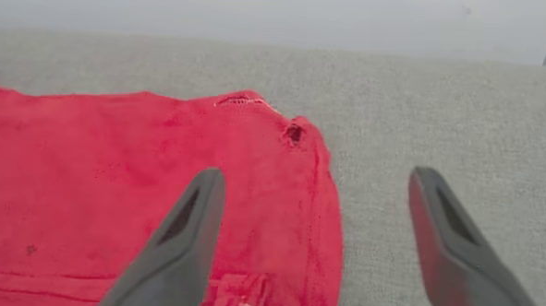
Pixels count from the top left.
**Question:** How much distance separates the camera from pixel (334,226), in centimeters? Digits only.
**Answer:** 24.9

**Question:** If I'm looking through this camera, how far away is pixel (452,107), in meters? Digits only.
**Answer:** 0.316

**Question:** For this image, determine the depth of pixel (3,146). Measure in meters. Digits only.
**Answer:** 0.301

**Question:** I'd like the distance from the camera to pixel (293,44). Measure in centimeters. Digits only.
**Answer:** 54.3

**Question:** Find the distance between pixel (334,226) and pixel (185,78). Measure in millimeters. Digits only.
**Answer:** 167

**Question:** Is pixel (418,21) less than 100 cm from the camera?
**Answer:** yep

